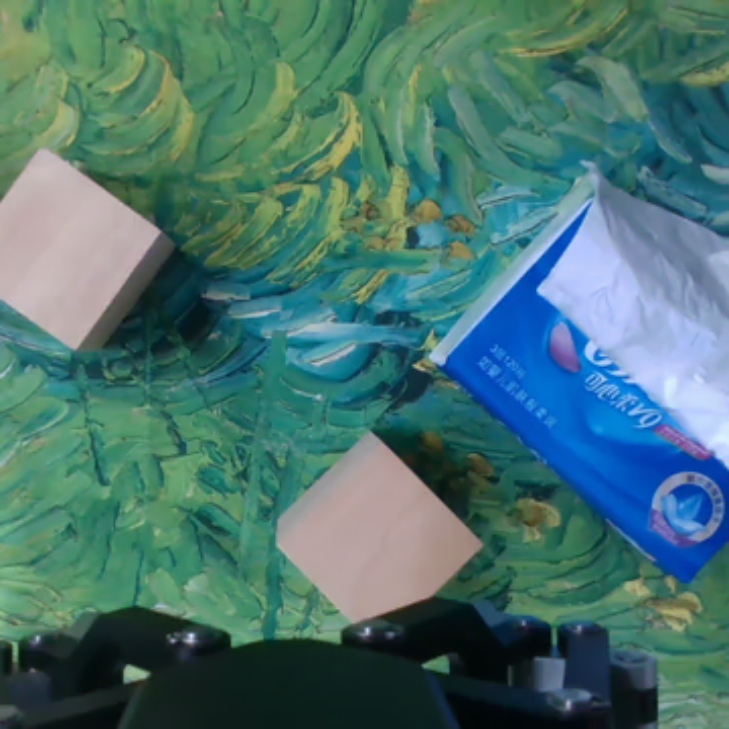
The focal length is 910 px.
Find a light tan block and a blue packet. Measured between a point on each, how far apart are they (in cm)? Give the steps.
Light tan block: at (373, 537), depth ≈ 36.6 cm
Blue packet: at (535, 373), depth ≈ 38.3 cm
Difference across the image ≈ 9.5 cm
Depth difference = 38.3 - 36.6 = 1.7 cm
Distance = sqrt(difference across the image^2 + depth difference^2) = sqrt(9.5^2 + 1.7^2) = 9.7 cm
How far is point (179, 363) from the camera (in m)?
0.424
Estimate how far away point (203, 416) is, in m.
0.424
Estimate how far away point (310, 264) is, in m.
0.426
